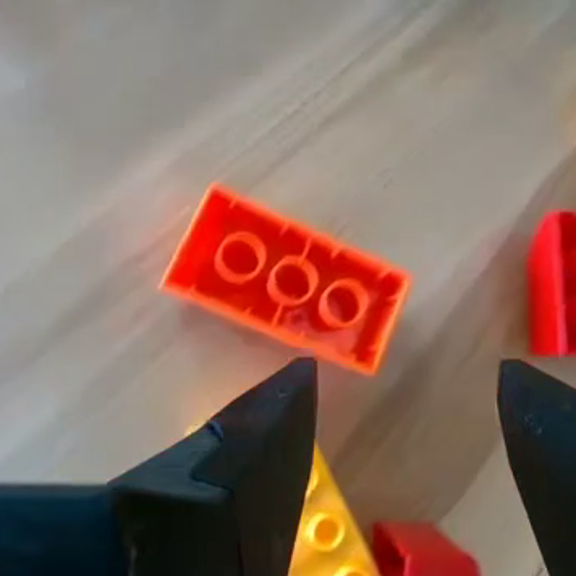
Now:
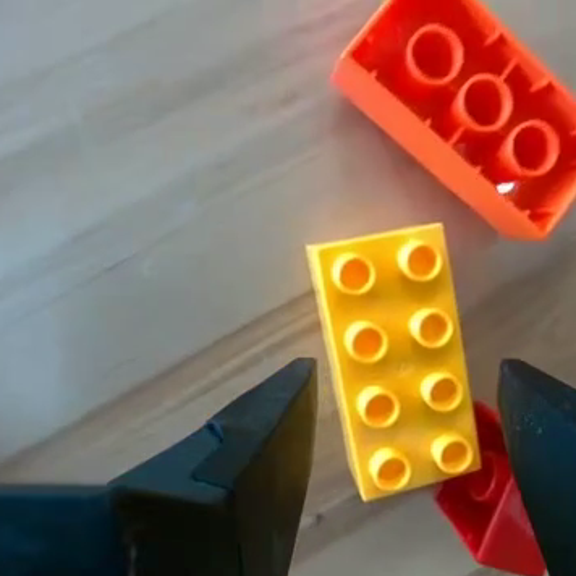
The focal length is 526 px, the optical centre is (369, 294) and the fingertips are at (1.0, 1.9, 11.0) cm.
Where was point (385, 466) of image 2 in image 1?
out of view
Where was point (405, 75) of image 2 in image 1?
[220, 280]
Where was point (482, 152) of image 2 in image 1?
[303, 319]
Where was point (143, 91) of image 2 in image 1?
[11, 345]
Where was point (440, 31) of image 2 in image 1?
[241, 237]
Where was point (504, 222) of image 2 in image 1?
[339, 369]
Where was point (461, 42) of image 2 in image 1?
[261, 240]
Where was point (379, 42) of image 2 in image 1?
[191, 262]
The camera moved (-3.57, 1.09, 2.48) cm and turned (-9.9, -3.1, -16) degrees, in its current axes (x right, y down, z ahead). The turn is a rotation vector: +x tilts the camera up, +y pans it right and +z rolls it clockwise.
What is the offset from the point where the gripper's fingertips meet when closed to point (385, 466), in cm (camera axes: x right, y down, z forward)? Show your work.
Same point in image 1: out of view, so can't triangulate
Estimated depth ≈ 12.2 cm
Right of the camera = (x − centre x) × depth ÷ focal length = (385 − 369) × 12.2 ÷ 526 = 0.4 cm
Down from the camera = (y − centre y) × depth ÷ focal length = (466 − 294) × 12.2 ÷ 526 = 4.0 cm
Offset = (right, down, depth) − fingertips = (0.4, 4.0, 12.2) − (1.0, 1.9, 11.0) = (-0.6, 2.1, 1.2) cm
Would the fingertips close on that exact spot? no
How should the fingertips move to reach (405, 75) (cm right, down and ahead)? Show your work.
Same point in image 1: (220, 280)
Lens distortion: small
Corrected for the turn = (220, 280) rotated by (9.9, 3.1, 16) degrees = (269, 152)
Disparity in x = 269 − 405 = -136 px
Pixels from centre = 269 − 369 = -100 px
Depth = (focal length × move right − pixels from centre × move ahead) ÷ disparity = (526 × (-3.57) − (-100) × 2.48) ÷ (-136) = (-1877.82 − (-248)) ÷ (-136) = -1629.82 ÷ (-136) = 12.0 cm
Right of the camera = (x − centre x) × depth ÷ focal length = (405 − 369) × 12.0 ÷ 526 = 0.8 cm
Down from the camera = (y − centre y) × depth ÷ focal length = (75 − 294) × 12.0 ÷ 526 = -5.0 cm
Offset = (right, down, depth) − fingertips = (0.8, -5.0, 12.0) − (1.0, 1.9, 11.0) = (-0.2, -6.9, 1.0) cm
Would the fingertips close on that exact spot? no
